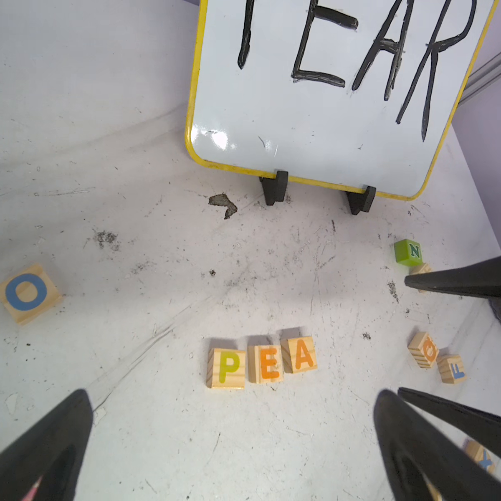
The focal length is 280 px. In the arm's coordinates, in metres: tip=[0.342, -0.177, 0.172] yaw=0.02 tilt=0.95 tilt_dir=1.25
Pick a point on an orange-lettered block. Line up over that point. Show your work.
Orange-lettered block: at (263, 355)
Spot straight below the gripper: (155, 388)
Error right in the picture: about 0.091 m
Error up in the picture: about 0.023 m
Picture right, in the arm's axes = (cos(yaw), sin(yaw)) = (cos(0.02), sin(0.02)) = (1.000, 0.020)
Picture up, in the arm's axes = (-sin(yaw), cos(yaw)) = (-0.020, 1.000)
Move = error right * picture right + error up * picture up = 0.091 * (1.000, 0.020) + 0.023 * (-0.020, 1.000) = (0.091, 0.025) m
Target = tip + move = (0.342, -0.177) + (0.091, 0.025) = (0.433, -0.152) m
Distance to move = sqrt(0.091^2 + 0.025^2) = 0.094 m
Lined up to begin with (within 0.02 m)? 0.094 >= 0.02, so no
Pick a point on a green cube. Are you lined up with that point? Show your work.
Green cube: at (408, 249)
Spot straight below the gripper: (155, 388)
Error right in the picture: about 0.321 m
Error up in the picture: about 0.157 m
Picture right, in the arm's axes = (cos(yaw), sin(yaw)) = (cos(0.02), sin(0.02)) = (1.000, 0.020)
Picture up, in the arm's axes = (-sin(yaw), cos(yaw)) = (-0.020, 1.000)
Move = error right * picture right + error up * picture up = 0.321 * (1.000, 0.020) + 0.157 * (-0.020, 1.000) = (0.318, 0.163) m
Target = tip + move = (0.342, -0.177) + (0.318, 0.163) = (0.660, -0.014) m
Distance to move = sqrt(0.318^2 + 0.163^2) = 0.357 m
Lined up (within 0.02 m)? 0.357 >= 0.02, so no
